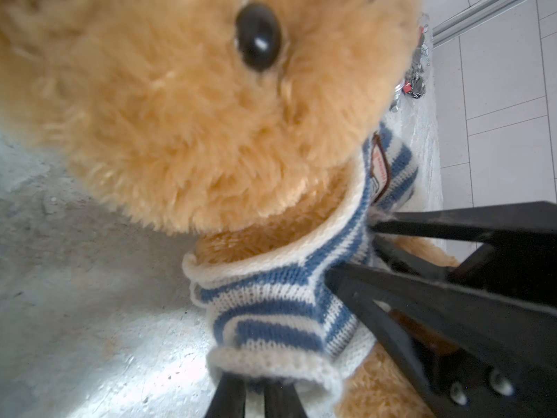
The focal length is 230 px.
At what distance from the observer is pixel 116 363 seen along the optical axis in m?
0.102

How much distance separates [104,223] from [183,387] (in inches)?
3.81

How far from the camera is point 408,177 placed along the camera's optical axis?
143 millimetres

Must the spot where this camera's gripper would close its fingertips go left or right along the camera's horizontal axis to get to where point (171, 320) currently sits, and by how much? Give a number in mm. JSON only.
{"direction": "left", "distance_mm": 50}

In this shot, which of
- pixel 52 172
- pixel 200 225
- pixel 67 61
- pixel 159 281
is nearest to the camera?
pixel 67 61

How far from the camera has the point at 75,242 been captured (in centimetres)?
9.7

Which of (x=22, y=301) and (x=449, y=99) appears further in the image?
(x=449, y=99)

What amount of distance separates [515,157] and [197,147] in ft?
2.465

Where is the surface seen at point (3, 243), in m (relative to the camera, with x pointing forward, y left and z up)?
(0.080, 0.109, -0.012)

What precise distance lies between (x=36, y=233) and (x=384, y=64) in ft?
0.455

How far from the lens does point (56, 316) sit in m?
0.089

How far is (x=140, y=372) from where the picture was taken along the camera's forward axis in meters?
0.109

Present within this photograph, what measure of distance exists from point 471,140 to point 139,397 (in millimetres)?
784

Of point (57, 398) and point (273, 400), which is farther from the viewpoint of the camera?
point (57, 398)

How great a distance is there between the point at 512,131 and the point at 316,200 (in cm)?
71.4

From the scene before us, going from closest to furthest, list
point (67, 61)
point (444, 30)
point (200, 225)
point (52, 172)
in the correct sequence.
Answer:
point (67, 61) → point (200, 225) → point (52, 172) → point (444, 30)

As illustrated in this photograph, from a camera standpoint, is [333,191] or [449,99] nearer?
[333,191]

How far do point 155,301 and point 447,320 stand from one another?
0.422 feet

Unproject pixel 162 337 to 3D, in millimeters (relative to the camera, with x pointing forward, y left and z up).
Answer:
(119, 64, -66)

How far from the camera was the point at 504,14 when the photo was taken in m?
0.605

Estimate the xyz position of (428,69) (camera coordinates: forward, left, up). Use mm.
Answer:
(586, -334, 293)

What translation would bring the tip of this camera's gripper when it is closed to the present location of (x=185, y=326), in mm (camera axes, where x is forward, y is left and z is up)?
(38, 44, -9)

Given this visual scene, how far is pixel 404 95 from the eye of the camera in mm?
458

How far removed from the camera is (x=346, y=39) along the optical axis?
62 mm

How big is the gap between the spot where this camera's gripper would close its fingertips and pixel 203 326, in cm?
5.9

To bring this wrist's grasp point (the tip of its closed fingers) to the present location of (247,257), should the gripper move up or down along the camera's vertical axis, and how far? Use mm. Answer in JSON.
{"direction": "up", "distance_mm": 38}

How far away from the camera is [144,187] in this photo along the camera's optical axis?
6.0 cm
